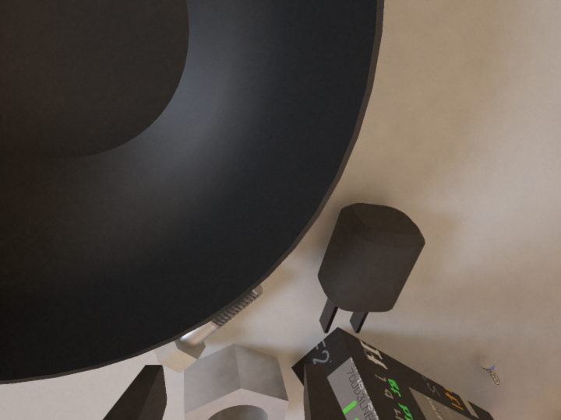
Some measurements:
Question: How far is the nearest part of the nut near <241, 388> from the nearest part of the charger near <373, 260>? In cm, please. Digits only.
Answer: 3.1

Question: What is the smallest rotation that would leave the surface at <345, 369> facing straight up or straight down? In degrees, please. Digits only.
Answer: 90

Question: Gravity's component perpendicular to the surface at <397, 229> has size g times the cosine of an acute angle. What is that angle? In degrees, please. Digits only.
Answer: 89

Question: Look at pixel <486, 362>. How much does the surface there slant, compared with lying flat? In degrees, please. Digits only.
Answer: 90

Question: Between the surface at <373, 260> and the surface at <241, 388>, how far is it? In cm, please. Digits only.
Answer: 6.7

